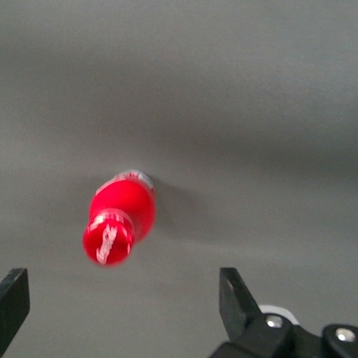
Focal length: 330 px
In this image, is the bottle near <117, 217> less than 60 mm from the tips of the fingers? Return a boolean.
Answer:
true
